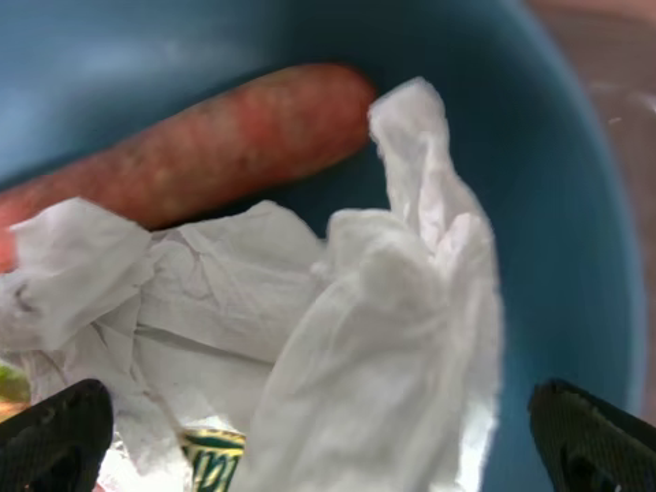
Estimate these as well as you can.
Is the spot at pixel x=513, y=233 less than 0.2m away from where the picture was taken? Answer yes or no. Yes.
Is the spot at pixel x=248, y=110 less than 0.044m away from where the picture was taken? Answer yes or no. No.
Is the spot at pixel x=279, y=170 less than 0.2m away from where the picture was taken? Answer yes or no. Yes.
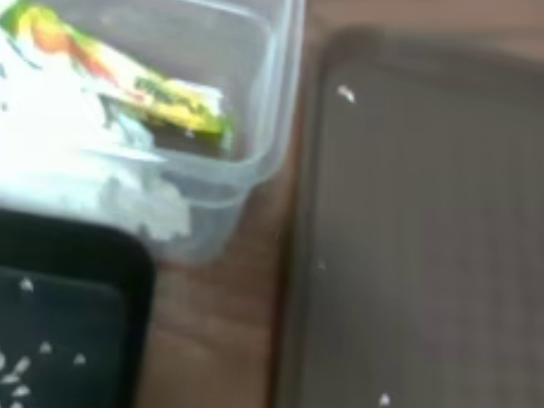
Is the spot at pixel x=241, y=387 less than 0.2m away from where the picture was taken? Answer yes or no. No.
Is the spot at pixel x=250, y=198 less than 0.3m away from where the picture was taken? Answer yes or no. No.
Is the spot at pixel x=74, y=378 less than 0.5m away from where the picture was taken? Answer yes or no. Yes.
